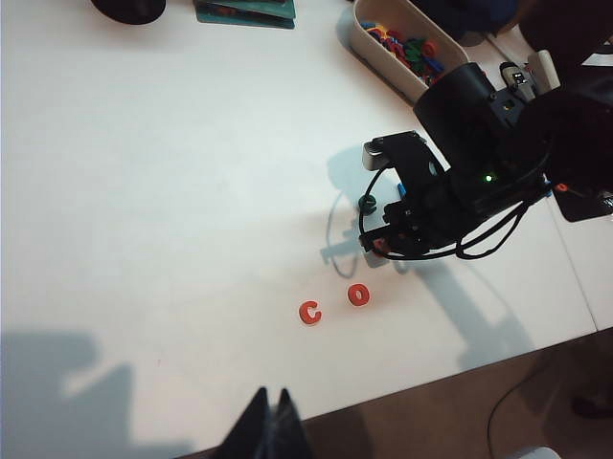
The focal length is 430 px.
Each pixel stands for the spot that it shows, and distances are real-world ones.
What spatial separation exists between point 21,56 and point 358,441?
1091mm

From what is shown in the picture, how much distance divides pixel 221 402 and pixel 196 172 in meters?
0.236

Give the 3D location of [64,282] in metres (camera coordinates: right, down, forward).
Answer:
(-0.223, 0.046, 0.390)

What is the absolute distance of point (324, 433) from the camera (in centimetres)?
111.6

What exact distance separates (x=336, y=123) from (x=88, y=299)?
0.351 m

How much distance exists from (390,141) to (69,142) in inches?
12.62

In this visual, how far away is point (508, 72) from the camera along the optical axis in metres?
0.715

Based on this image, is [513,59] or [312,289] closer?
[312,289]

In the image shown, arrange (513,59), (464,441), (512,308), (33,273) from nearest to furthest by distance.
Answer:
(33,273) → (512,308) → (513,59) → (464,441)

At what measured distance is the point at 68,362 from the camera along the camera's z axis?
1.217ft

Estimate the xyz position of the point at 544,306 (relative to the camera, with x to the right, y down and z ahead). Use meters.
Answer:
(0.307, 0.101, 0.584)

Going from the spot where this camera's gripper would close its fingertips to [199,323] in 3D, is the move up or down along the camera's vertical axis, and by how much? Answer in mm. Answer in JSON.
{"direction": "down", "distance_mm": 52}

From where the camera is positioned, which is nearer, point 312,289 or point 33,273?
point 33,273

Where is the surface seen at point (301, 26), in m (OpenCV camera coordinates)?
(-0.018, -0.281, 0.600)

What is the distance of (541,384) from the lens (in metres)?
1.408

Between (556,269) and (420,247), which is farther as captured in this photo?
(556,269)

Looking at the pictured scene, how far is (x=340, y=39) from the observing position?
618 millimetres

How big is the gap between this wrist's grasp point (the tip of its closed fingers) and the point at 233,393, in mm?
340

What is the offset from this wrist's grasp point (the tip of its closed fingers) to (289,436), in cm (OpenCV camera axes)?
(0.5, 0.0, -1.4)

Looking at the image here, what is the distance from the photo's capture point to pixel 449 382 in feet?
4.264

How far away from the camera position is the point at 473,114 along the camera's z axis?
325mm

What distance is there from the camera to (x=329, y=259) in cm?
49.2

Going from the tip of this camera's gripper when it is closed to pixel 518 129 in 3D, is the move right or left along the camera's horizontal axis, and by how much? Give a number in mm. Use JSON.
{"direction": "right", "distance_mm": 148}

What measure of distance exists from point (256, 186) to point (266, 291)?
12.0 centimetres

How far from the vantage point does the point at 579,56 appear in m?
0.759

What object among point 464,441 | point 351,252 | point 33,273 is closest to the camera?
point 33,273

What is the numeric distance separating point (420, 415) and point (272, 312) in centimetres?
95.4
